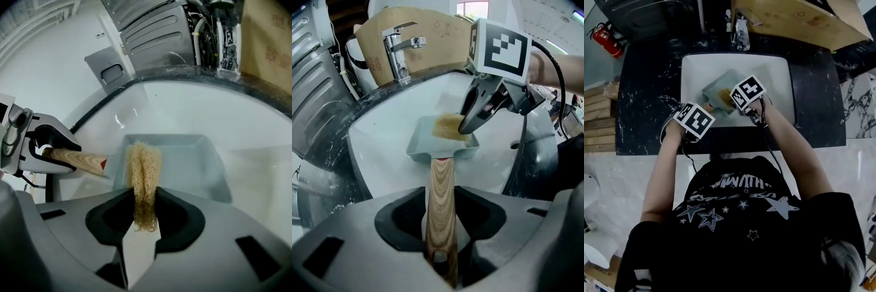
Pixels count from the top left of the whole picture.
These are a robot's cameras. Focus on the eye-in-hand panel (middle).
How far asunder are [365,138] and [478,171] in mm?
285

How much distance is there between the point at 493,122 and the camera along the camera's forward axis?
0.879 ft

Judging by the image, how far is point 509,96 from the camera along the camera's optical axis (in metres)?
0.085

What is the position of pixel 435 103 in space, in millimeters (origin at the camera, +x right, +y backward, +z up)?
(-13, -333, 175)

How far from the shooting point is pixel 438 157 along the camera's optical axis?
15.4 centimetres

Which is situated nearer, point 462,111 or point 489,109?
point 489,109

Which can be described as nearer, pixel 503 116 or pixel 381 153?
pixel 381 153

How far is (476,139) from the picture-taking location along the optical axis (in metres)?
0.188

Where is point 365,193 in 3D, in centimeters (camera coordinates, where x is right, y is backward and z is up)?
(-8.6, -7.7, -5.7)

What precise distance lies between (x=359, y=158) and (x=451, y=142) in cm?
21.6

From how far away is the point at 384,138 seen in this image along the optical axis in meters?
0.244

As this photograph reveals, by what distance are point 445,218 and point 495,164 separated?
0.162m

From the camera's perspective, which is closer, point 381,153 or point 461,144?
point 381,153

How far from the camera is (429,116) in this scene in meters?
0.328

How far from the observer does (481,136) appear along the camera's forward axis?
0.770ft

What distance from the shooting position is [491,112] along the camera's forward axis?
12.5 centimetres

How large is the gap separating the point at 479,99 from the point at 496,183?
16.0 cm

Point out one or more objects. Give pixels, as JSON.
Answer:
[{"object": "pan", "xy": [432, 149]}, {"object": "cardboard box", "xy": [432, 40]}, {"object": "faucet", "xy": [398, 48]}]
